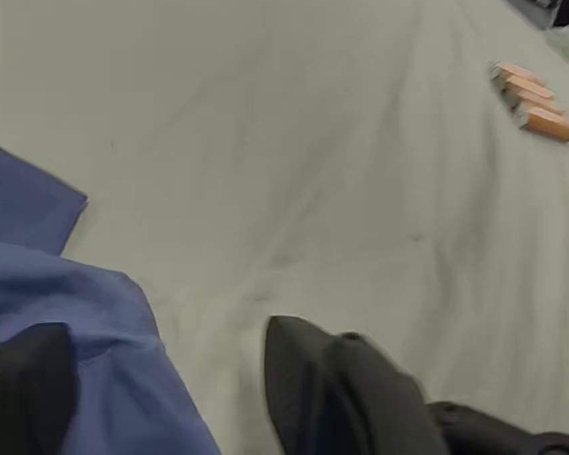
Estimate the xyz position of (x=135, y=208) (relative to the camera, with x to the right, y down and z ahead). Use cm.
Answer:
(-6.9, -0.8, 17.0)

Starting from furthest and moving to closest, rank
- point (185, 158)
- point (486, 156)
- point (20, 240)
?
point (486, 156), point (185, 158), point (20, 240)

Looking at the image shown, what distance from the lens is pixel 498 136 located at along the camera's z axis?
279 mm

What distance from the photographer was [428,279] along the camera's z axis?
19.1cm

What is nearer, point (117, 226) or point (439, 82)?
point (117, 226)

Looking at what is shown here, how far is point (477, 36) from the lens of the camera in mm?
385

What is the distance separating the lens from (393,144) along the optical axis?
0.238 metres

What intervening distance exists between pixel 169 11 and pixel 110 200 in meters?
0.195

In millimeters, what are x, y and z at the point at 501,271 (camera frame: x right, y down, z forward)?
(128, 30, 207)

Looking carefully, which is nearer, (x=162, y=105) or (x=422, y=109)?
(x=162, y=105)

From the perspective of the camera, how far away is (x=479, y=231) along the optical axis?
0.219 m

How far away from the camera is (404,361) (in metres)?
0.165

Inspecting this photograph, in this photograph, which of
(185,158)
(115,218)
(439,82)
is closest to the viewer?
(115,218)

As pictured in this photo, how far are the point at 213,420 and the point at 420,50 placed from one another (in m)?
0.336

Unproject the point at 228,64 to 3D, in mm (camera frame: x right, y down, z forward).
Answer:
(-35, -111, 243)

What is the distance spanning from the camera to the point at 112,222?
163 mm

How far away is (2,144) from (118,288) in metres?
0.106

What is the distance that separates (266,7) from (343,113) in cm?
14.5

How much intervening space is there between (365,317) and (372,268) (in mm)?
26

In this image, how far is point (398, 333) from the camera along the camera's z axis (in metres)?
0.172

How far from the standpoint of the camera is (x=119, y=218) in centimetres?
16.5

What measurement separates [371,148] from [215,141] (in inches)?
3.75

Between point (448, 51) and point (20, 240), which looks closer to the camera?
point (20, 240)
